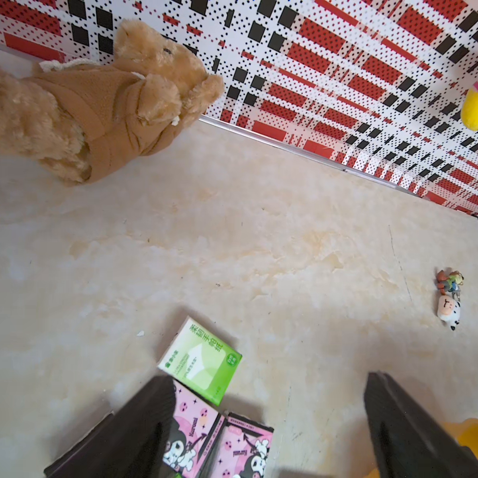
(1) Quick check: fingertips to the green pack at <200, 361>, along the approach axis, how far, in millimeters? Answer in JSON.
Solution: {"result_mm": 132}
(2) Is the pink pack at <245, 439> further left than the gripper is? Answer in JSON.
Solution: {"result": true}
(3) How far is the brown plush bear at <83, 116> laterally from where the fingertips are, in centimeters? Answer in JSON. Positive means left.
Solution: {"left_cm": 17.2}
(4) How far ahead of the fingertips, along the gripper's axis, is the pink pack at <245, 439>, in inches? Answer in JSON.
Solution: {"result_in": 3.6}
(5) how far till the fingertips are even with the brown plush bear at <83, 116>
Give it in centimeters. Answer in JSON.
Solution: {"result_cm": 20.7}
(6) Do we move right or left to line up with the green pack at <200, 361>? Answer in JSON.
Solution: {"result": "left"}
